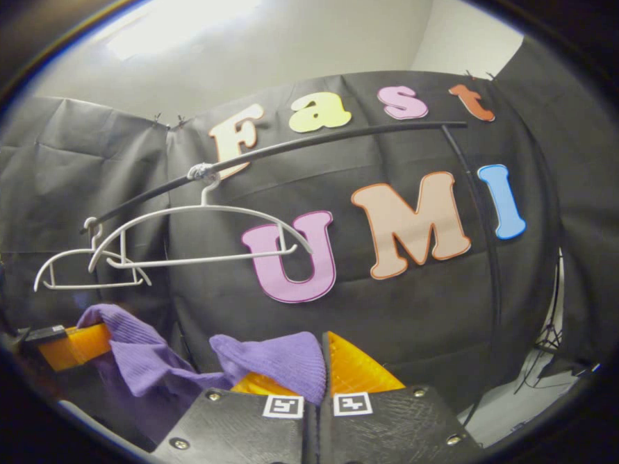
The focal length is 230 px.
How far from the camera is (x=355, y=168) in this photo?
669 millimetres

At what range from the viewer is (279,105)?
813mm

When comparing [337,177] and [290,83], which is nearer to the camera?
[337,177]

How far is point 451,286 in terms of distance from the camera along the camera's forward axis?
570 mm

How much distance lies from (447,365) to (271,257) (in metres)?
0.750

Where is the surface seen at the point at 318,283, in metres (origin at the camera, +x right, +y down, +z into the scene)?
(0.027, 0.174, 0.651)

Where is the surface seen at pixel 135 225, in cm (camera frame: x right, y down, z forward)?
(-59.8, -3.4, 59.7)

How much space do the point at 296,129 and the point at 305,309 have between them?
72.1 cm

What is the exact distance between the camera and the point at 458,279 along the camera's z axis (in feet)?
1.864

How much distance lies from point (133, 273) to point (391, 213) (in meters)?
0.817

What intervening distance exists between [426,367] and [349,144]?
902mm

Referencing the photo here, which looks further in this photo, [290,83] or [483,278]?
[290,83]

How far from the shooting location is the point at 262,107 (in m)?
0.832

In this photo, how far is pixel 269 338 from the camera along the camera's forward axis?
65.7cm

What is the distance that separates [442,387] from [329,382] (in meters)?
0.863

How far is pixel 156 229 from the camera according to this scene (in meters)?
0.685

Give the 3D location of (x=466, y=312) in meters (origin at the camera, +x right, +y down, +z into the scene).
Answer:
(0.506, 0.289, 0.542)

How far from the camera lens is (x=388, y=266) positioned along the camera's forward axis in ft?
2.007

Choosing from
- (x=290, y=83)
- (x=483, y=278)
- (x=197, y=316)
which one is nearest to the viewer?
(x=483, y=278)

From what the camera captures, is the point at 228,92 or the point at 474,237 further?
the point at 228,92

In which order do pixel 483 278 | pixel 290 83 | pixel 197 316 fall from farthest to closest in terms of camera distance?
pixel 290 83 > pixel 197 316 > pixel 483 278

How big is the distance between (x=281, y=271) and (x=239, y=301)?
198 mm

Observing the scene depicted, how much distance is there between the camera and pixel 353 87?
75.3 cm
